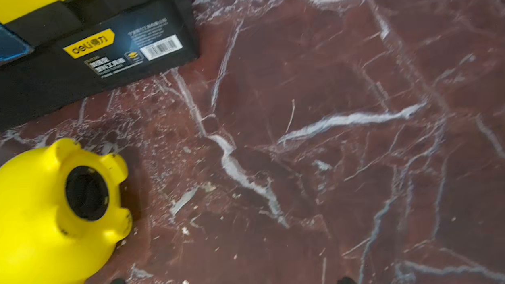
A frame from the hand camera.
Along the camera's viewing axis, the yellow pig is 19.1 centimetres out.
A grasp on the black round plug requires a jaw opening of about 3.5 centimetres.
